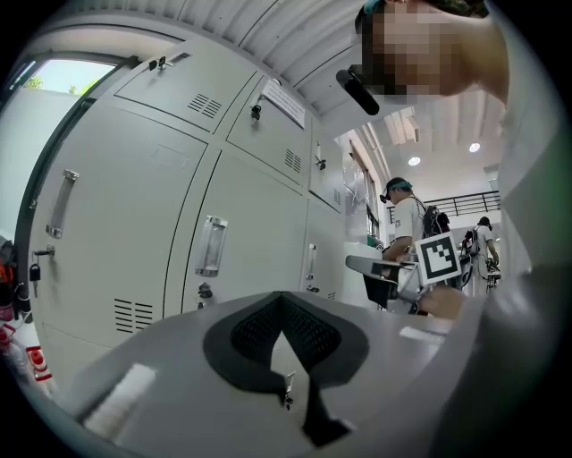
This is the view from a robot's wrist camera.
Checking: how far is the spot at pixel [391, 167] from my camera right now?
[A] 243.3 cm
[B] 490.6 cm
[B]
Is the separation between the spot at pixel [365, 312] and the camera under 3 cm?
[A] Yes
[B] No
[B]
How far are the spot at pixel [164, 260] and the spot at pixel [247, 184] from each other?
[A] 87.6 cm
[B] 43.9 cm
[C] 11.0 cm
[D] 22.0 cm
[D]
